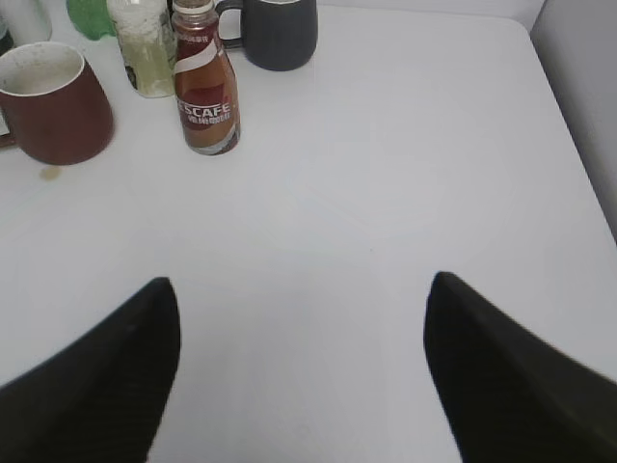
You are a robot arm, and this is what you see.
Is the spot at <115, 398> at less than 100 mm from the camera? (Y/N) Y
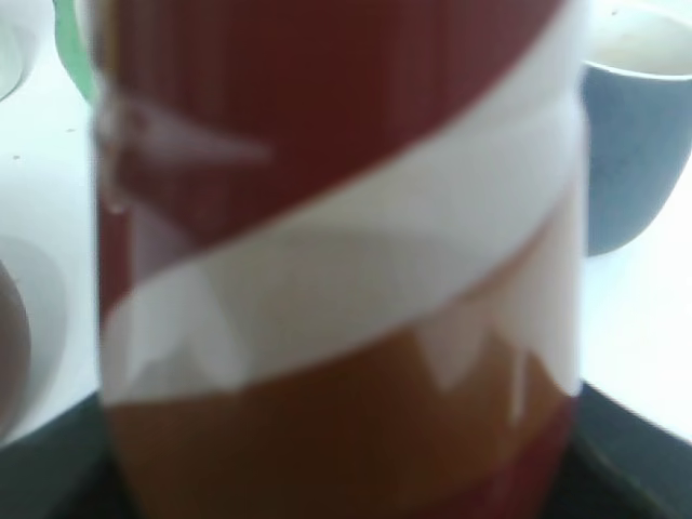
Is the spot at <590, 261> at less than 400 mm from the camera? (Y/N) Y
